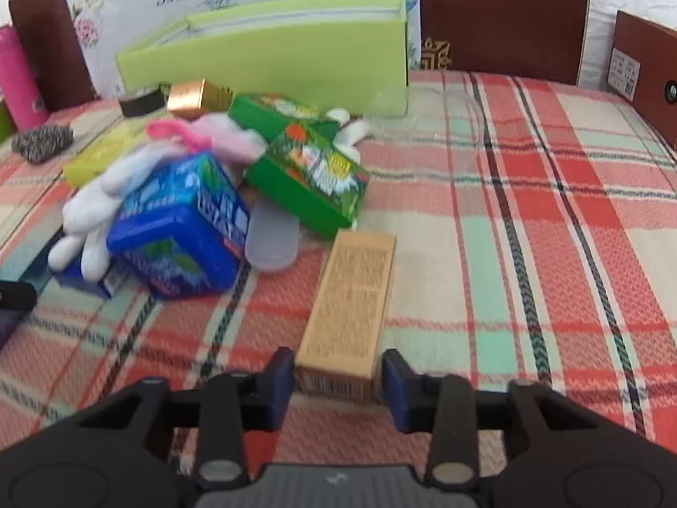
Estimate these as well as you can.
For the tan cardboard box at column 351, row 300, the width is 1.2 inches.
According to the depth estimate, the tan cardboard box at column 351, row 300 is 6.7 inches from the camera.
